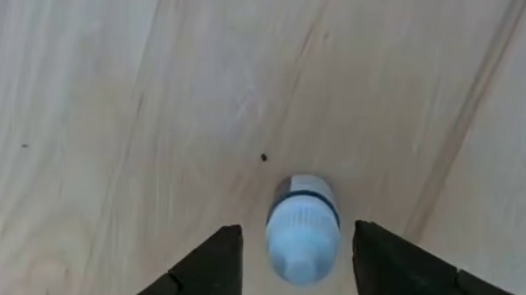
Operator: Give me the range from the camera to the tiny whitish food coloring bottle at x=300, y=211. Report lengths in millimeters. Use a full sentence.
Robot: The depth of the tiny whitish food coloring bottle at x=300, y=211 is 99 millimeters.
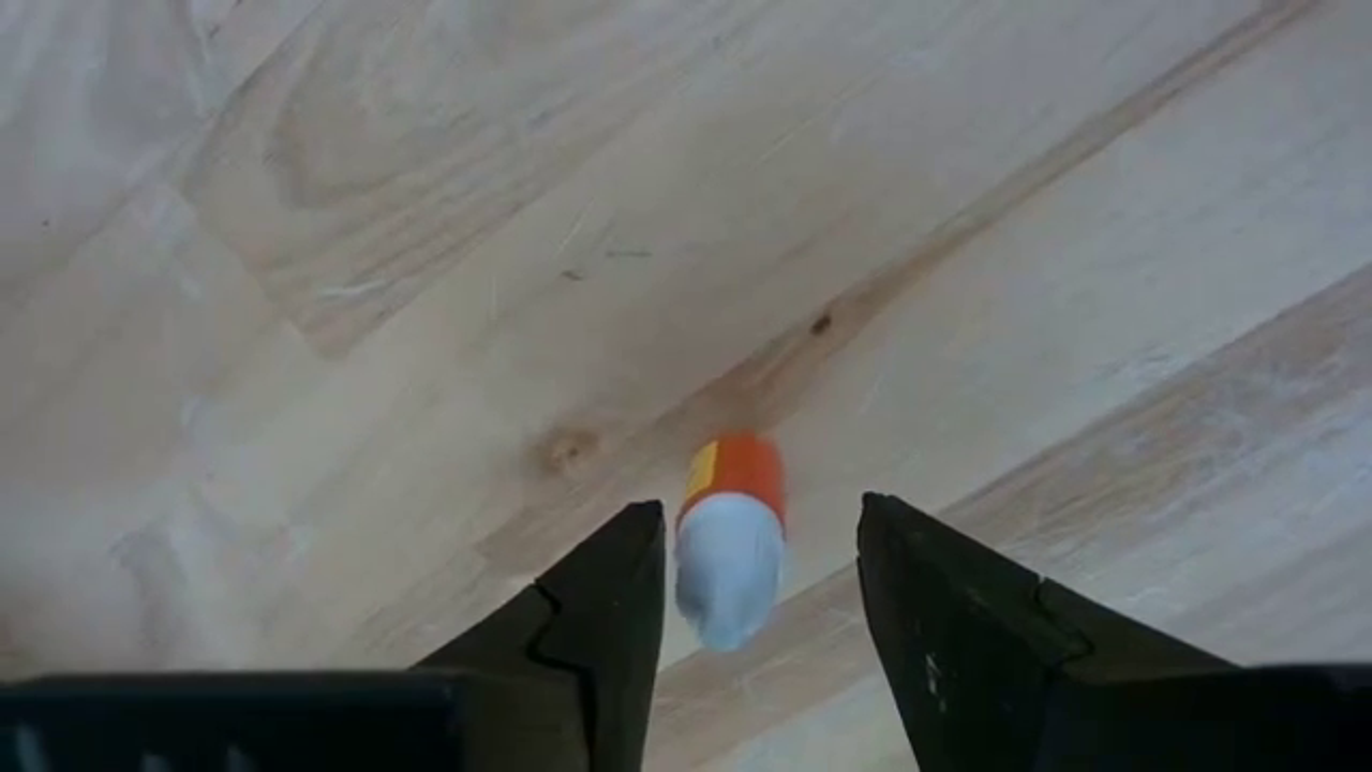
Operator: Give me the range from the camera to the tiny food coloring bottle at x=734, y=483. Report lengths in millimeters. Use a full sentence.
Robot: The depth of the tiny food coloring bottle at x=734, y=483 is 110 millimeters.
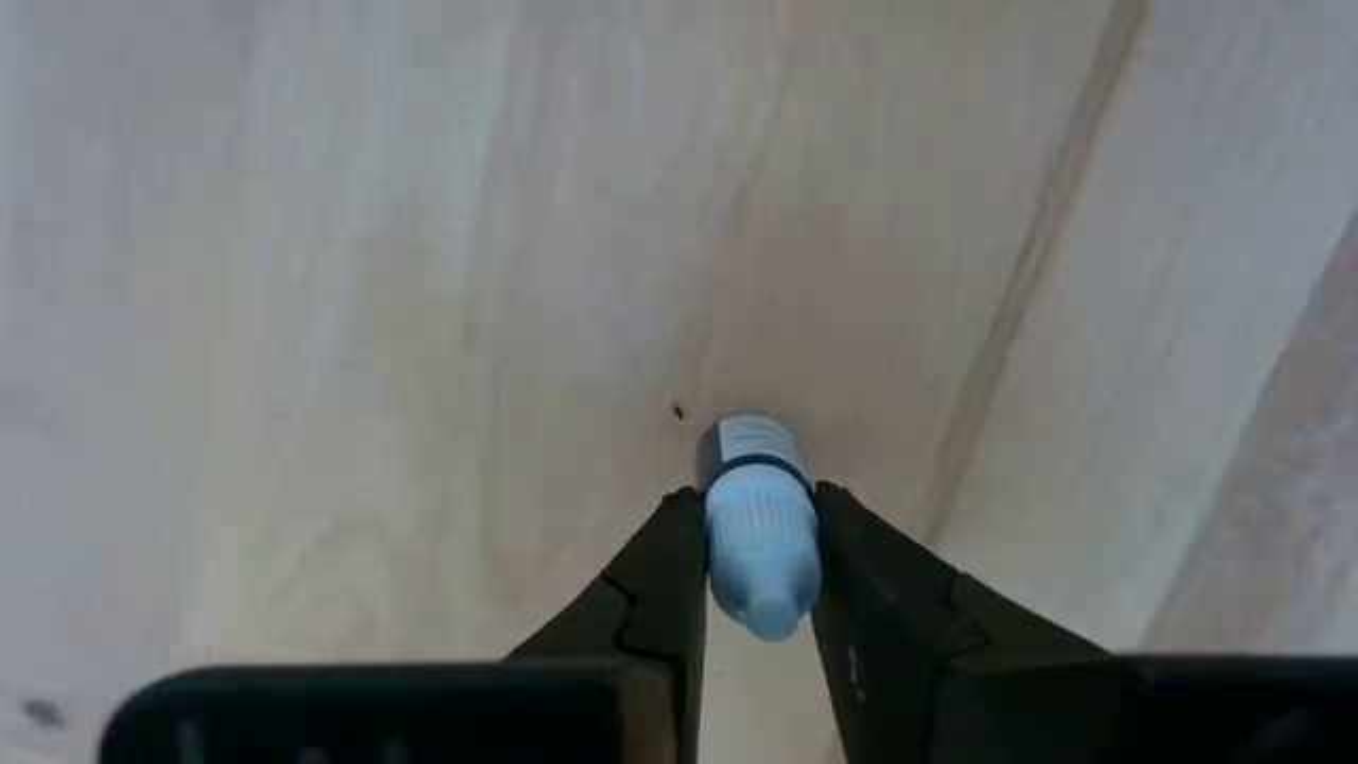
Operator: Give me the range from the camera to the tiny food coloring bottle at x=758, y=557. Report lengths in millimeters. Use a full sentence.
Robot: The depth of the tiny food coloring bottle at x=758, y=557 is 85 millimeters.
